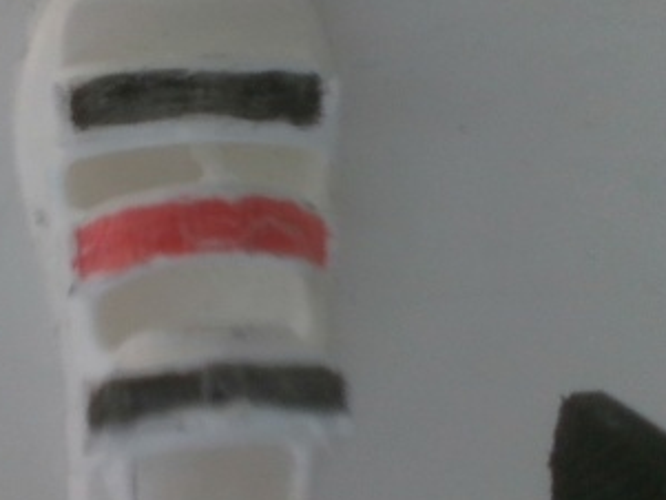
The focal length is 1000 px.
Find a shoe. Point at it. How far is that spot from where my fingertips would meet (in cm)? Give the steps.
Where the fingertips would meet: at (257, 467), depth ≈ 11.9 cm
Shoe: at (195, 266), depth ≈ 14.8 cm
Forward = object depth − fingertip depth = 14.8 − 11.9 = 2.9 cm
Right of the fingertips ≈ -0.8 cm
Down from the fingertips ≈ -2.3 cm
Total distance = √(forward² + right² + down²) = √(2.9² + (-0.8)² + (-2.3)²) = 3.8 cm
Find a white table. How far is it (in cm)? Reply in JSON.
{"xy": [658, 155], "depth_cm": 20.7}
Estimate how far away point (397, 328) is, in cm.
20.9
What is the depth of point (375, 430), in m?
0.214
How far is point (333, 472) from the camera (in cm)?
21.5
